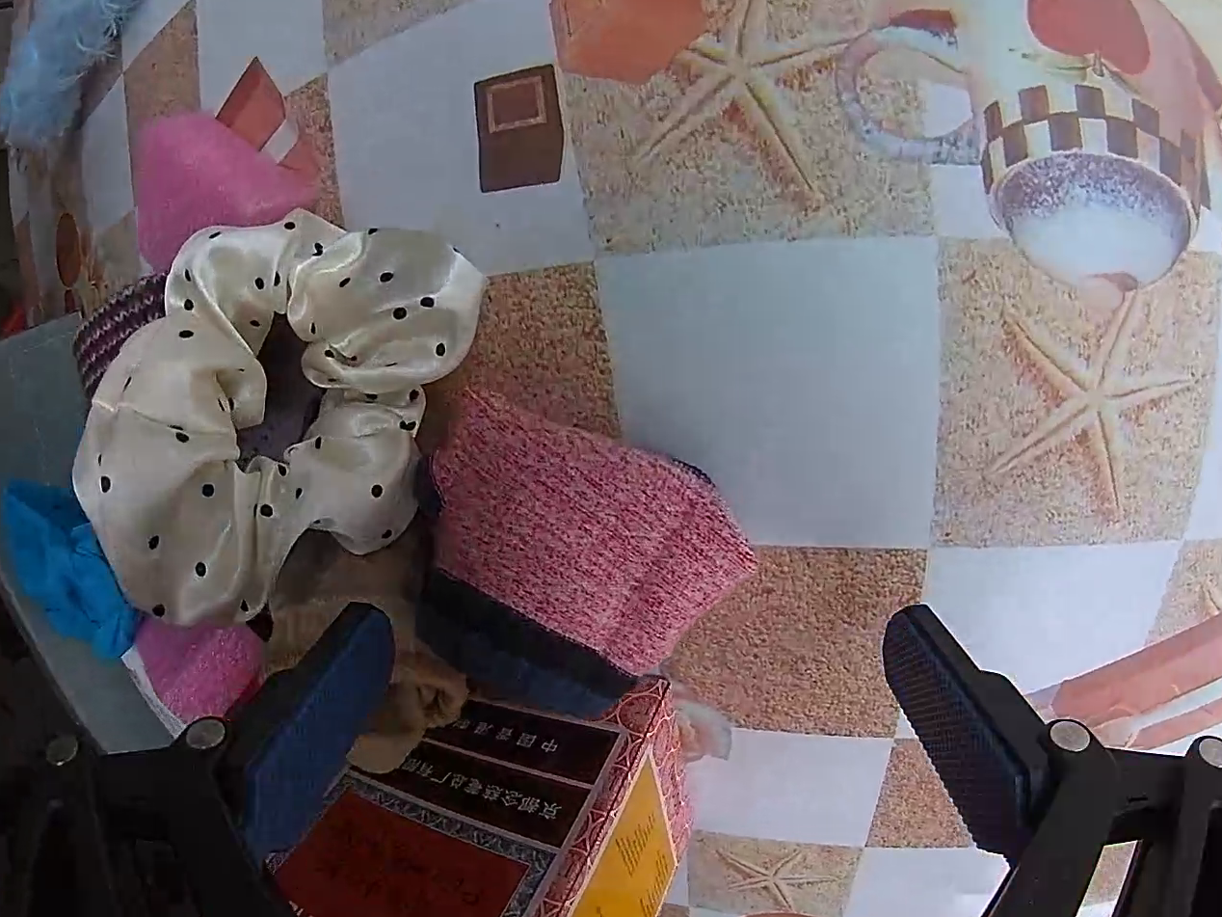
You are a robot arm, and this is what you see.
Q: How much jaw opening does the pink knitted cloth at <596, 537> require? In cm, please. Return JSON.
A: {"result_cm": 3.7}
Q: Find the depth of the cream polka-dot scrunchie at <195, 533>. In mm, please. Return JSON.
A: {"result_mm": 80}
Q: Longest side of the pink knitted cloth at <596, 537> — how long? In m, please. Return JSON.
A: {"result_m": 0.064}
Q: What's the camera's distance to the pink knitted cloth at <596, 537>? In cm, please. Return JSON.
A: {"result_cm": 10.8}
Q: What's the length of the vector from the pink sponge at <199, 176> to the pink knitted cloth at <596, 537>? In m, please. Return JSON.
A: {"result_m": 0.137}
